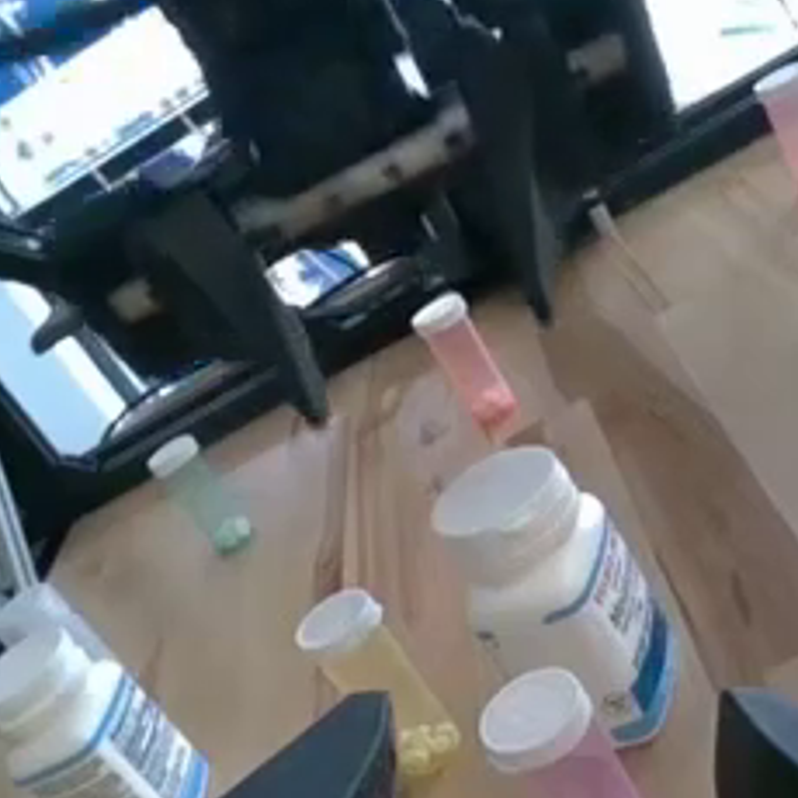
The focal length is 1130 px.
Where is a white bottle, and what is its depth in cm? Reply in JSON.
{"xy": [109, 765], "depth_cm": 37.3}
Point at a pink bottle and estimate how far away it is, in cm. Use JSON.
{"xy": [549, 744], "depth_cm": 25.1}
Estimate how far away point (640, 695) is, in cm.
31.3
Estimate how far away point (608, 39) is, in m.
0.31
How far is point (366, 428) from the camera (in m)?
0.64
